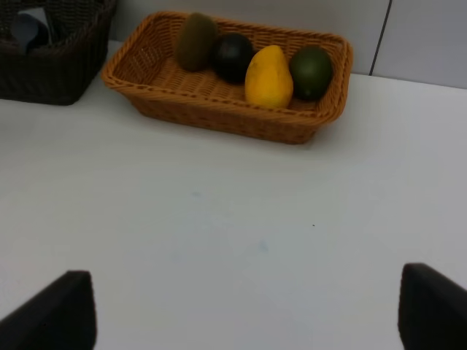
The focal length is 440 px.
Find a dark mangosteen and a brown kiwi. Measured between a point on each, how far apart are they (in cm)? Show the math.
Dark mangosteen: pixel (233, 56), depth ≈ 60.4 cm
Brown kiwi: pixel (194, 41), depth ≈ 62.2 cm
Gap across the image ≈ 6.0 cm
Depth gap = 62.2 − 60.4 = 1.8 cm
Distance = √(gap across the image² + depth gap²) = √(6.0² + 1.8²) = 6.3 cm
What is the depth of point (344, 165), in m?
0.552
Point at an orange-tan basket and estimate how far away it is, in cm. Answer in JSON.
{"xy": [219, 117], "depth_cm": 55.1}
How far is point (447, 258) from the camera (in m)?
0.461
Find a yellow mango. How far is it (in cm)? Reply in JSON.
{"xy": [268, 76], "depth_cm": 55.9}
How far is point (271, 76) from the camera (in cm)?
55.8
